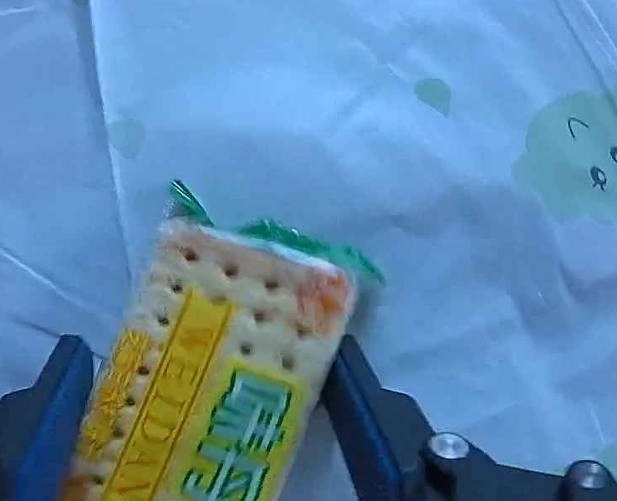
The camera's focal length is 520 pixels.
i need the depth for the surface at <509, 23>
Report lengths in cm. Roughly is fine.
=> 16cm.
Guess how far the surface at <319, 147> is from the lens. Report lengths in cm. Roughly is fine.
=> 14cm.
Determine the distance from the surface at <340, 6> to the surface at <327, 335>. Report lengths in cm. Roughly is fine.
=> 11cm.
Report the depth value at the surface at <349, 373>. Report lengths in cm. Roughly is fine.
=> 10cm.
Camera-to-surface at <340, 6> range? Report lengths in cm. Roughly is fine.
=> 16cm.
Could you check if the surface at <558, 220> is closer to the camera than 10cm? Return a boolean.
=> False
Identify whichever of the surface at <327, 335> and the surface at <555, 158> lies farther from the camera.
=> The surface at <555, 158>.
